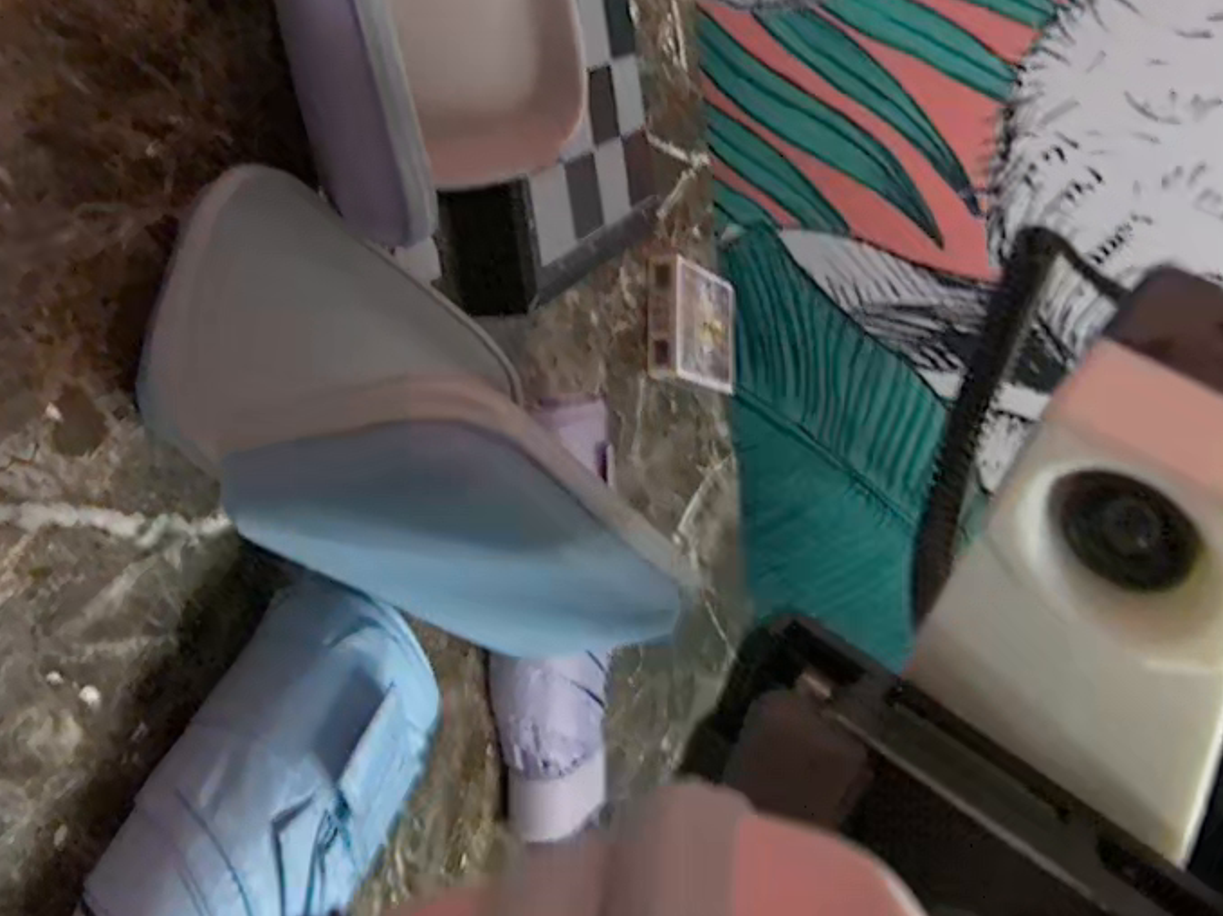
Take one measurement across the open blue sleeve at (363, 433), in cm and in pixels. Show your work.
Actual size ≈ 17.5 cm
Edges: (168, 272), (619, 645)
Apparent size = √((619 − 168)² + (645 − 272)²) = 585 px
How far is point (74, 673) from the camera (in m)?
0.292
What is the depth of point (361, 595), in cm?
33.8
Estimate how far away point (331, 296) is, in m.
0.349
